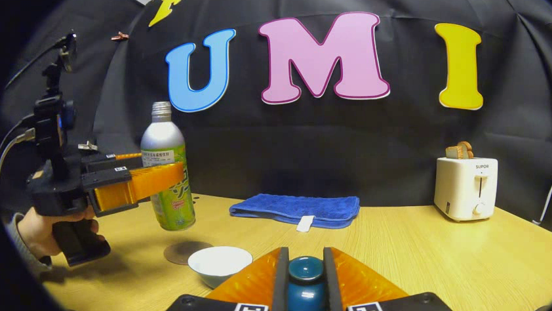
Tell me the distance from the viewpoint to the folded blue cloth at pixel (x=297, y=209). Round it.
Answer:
54 centimeters
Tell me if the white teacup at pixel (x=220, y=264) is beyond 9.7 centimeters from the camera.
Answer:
Yes
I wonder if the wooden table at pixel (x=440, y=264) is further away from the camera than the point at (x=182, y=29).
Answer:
No
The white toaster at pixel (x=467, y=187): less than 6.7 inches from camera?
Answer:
No
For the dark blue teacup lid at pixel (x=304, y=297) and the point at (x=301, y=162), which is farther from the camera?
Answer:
The point at (x=301, y=162)
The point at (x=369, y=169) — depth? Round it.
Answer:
54 centimeters
